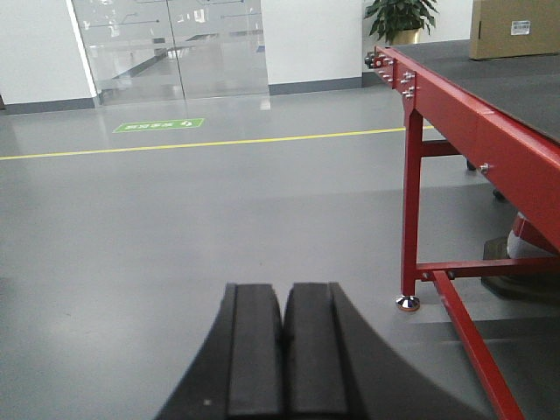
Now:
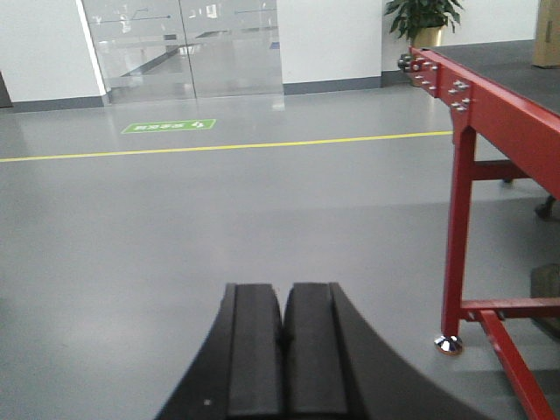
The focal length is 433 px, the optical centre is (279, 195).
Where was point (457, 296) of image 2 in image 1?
[412, 259]
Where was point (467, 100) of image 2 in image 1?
[413, 87]
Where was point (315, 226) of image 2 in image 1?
[295, 210]
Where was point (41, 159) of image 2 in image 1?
[36, 157]
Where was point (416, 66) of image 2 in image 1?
[378, 62]
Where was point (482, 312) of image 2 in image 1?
[434, 273]
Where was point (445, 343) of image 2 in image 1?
[405, 301]
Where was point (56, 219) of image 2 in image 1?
[54, 209]
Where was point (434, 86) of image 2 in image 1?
[391, 78]
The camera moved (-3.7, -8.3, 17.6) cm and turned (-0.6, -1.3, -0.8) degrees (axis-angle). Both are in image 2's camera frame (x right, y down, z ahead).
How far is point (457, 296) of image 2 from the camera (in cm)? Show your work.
In image 1: (412, 259)
Lens distortion: small
With the camera's turn undone = (412, 259) rotated by (0.6, 1.3, 0.8) degrees = (422, 257)
Parallax in y = 257 - 296 = -39 px
Pixels from centre = 257 - 195 = 62 px
Depth = (focal length * move down - pixels from centre * move ahead) / parallax = (433 * (-8.3) - 62 * 17.6) / (-39) = (-3593.9 - 1091.2) / (-39) = -4685.1 / (-39) = 120.1 cm
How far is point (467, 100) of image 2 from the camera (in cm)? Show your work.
In image 1: (413, 87)
Lens distortion: small
With the camera's turn undone = (413, 87) rotated by (0.6, 1.3, 0.8) degrees = (426, 83)
Parallax in x = 426 - 467 = -41 px
Pixels from centre = 426 - 279 = 147 px
Depth = (focal length * move right - pixels from centre * move ahead) / parallax = (433 * (-3.7) - 147 * 17.6) / (-41) = (-1602.1 - 2587.2) / (-41) = -4189.3 / (-41) = 102.2 cm
